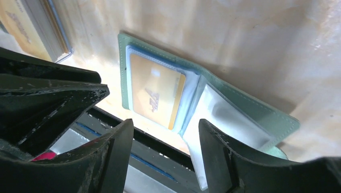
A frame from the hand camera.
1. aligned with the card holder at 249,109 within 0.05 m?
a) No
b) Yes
a
